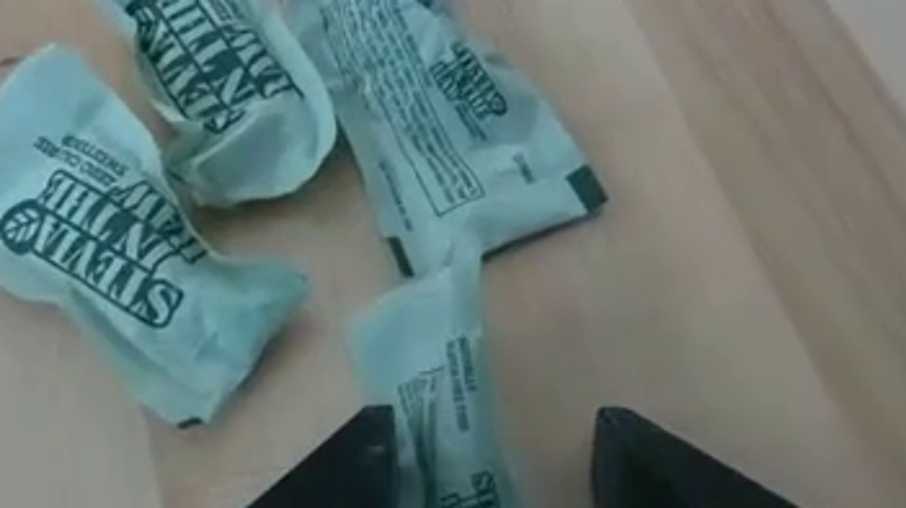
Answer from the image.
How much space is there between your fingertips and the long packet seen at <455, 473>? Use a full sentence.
From the end effector fingertips to the long packet seen at <455, 473> it is 0.9cm.

